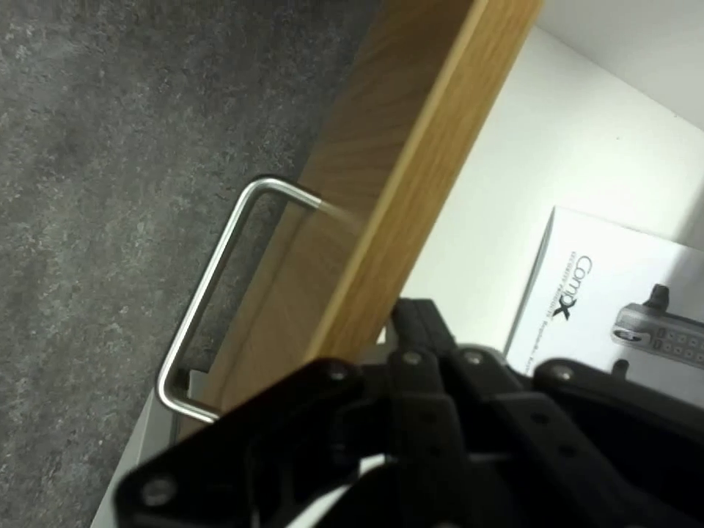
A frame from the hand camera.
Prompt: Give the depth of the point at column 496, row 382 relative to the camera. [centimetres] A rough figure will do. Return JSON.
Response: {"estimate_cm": 12}

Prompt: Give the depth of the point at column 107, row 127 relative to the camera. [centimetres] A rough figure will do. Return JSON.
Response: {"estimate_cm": 90}

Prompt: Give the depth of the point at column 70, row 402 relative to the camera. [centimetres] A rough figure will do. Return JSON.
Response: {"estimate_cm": 95}

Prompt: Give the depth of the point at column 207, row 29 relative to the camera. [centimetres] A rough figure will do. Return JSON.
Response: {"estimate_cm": 92}

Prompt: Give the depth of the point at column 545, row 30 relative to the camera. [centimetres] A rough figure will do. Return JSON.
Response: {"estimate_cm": 28}

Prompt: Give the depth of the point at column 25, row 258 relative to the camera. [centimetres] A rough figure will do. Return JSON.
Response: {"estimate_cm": 90}

